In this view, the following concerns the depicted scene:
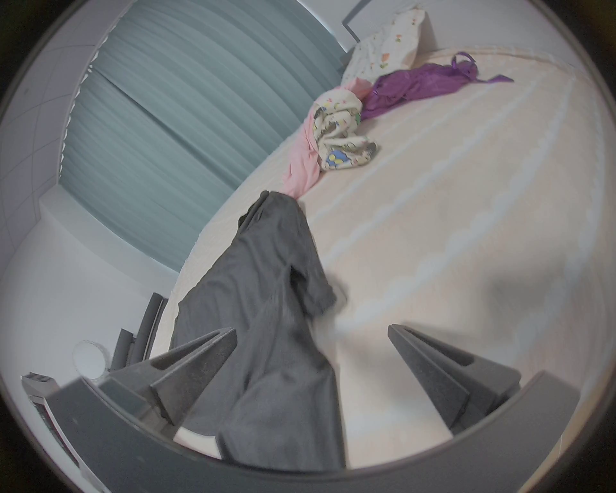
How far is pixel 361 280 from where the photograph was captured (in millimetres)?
139

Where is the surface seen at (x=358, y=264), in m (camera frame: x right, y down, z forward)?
(0.047, 0.017, 0.150)

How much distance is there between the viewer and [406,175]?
6.43 inches

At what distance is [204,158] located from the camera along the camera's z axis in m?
1.298

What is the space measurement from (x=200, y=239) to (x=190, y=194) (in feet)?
2.353

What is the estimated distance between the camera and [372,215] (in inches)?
6.67

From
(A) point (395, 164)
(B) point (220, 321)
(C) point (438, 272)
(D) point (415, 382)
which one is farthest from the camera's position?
(B) point (220, 321)

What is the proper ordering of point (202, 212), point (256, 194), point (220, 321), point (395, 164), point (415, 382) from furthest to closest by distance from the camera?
point (202, 212)
point (256, 194)
point (220, 321)
point (395, 164)
point (415, 382)

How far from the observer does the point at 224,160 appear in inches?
53.42

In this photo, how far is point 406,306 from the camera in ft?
0.335

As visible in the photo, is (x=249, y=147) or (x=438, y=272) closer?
(x=438, y=272)

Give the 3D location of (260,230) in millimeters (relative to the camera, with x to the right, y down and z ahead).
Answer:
(-93, -31, 327)

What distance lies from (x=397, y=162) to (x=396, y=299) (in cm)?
17.1

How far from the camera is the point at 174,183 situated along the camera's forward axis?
1387 millimetres

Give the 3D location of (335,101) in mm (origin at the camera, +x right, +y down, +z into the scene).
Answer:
(50, -257, 236)

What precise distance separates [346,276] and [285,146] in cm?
92.3

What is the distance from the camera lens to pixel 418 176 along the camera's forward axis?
0.496 ft

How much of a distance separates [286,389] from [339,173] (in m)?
0.291

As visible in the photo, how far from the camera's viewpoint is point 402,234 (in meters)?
0.134

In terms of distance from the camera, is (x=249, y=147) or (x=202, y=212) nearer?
(x=249, y=147)

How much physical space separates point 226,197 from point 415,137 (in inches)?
69.66

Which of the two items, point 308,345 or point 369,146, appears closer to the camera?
point 308,345

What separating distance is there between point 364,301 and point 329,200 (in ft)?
0.521
